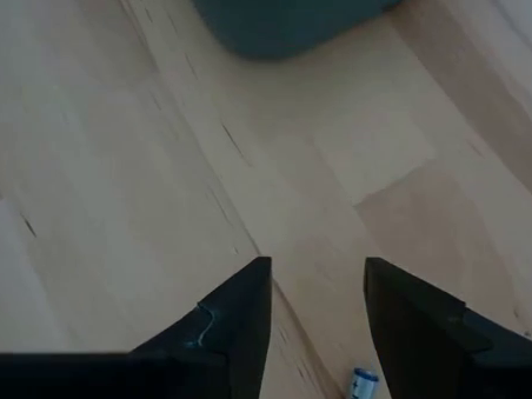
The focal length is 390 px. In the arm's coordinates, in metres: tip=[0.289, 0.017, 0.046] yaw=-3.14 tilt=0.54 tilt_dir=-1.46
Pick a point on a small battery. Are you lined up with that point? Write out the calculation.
Small battery: at (366, 386)
Spot straight below the gripper: (313, 270)
Error right in the picture ≈ 0.021 m
Error up in the picture ≈ -0.045 m
Picture right, in the arm's axes = (cos(yaw), sin(yaw)) = (cos(-3.14), sin(-3.14)) = (-1.000, -0.002)
Picture up, in the arm's axes = (-sin(yaw), cos(yaw)) = (0.002, -1.000)
Move = error right × picture right + error up × picture up = 0.021 × (-1.000, -0.002) + (-0.045) × (0.002, -1.000) = (-0.021, 0.045) m
New position = tip + move = (0.289, 0.017) + (-0.021, 0.045) = (0.268, 0.062) m
Length of the move = √((-0.021)² + 0.045²) = 0.050 m
Lined up (within 0.02 m)? 0.050 ≥ 0.02, so no
